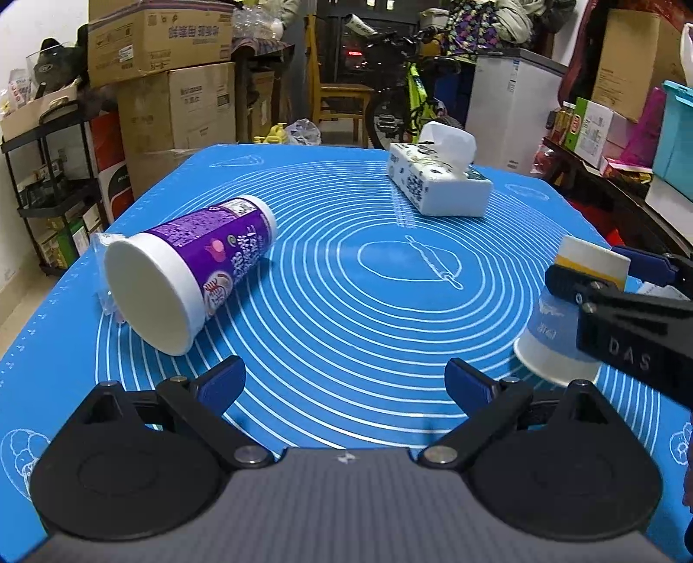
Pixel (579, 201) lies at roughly 0.981 meters from the camera.
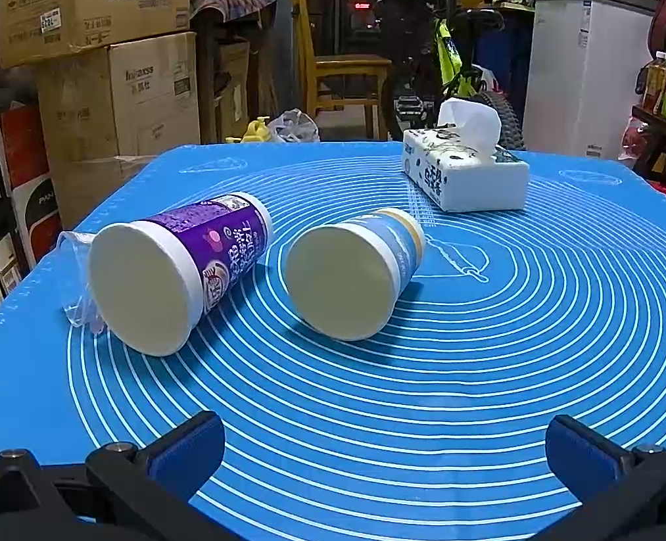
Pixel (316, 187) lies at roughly 0.508 meters from the camera.
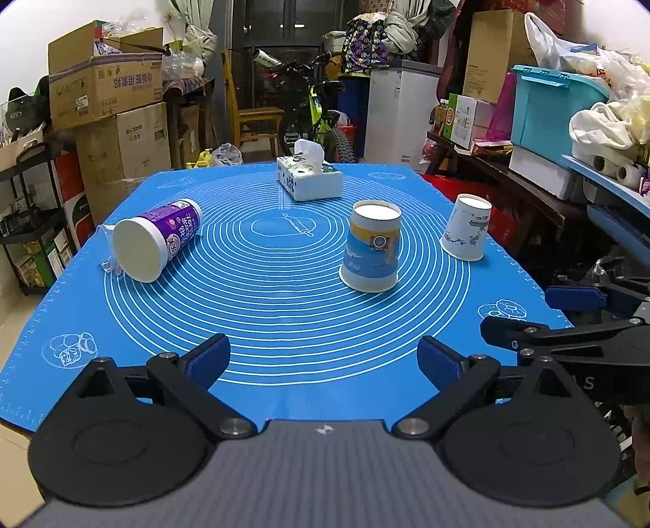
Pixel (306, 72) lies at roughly 1.371 meters from the camera.
